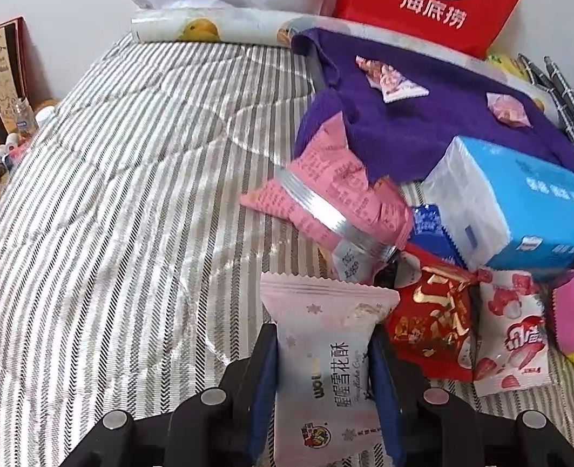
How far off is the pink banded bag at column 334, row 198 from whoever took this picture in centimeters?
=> 15.1
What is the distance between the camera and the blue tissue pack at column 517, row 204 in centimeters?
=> 15.7
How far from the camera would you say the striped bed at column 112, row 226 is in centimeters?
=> 17.9
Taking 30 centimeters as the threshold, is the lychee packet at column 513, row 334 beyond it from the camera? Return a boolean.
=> False
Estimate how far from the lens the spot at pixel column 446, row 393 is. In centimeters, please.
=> 7.0
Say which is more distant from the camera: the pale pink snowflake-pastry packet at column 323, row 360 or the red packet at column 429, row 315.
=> red packet
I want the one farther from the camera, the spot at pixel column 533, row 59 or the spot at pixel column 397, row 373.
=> spot at pixel column 533, row 59
